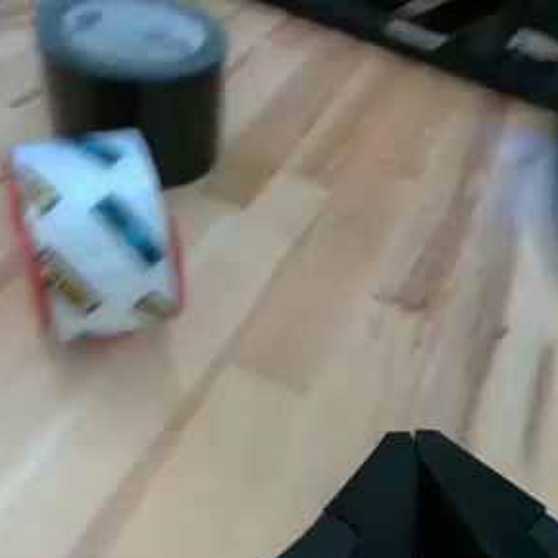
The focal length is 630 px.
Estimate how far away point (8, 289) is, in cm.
31.1
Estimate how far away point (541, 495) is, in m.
0.299
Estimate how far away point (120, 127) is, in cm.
34.4
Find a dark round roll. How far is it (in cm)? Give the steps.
Position in the image: (133, 50)
Edges: (49, 93), (220, 93)
Size in pixels = 220 - 49 = 171 px
Actual size ≈ 9.4 cm
Depth = focal length × actual size / size in pixels = 630 × 9.4 / 171 = 34.6 cm
